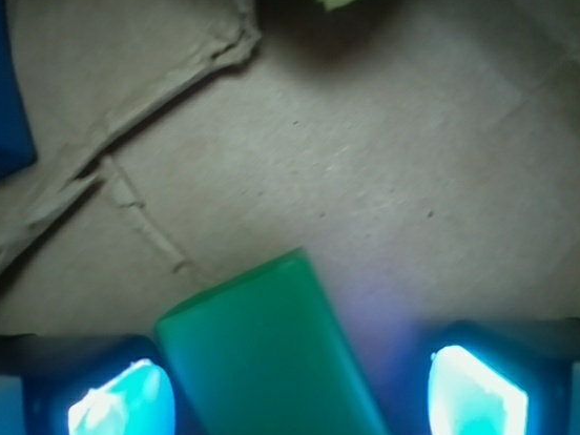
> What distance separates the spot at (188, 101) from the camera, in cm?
about 7.1 cm
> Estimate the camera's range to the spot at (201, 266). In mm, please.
about 70 mm
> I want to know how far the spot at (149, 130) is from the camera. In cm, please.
about 7.0 cm
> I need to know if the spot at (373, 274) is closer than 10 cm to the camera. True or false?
true
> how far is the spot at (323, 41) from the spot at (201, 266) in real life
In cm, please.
about 5.2 cm
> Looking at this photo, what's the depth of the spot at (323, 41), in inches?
about 2.8 in
